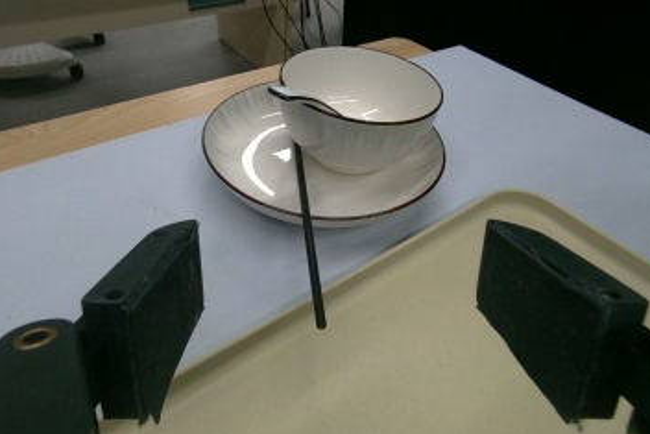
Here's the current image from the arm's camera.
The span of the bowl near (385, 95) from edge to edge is eleven centimetres.
